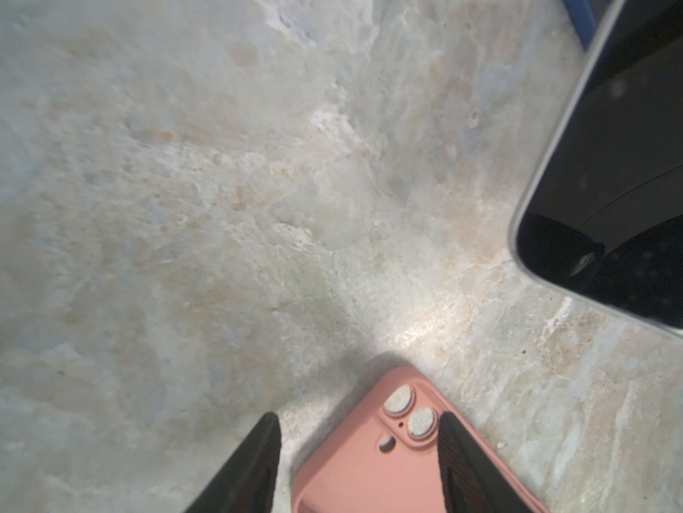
Question: State the distance between the gripper fingertips and the pink phone case seen at (353, 478). (Unit: m)
Answer: 0.049 m

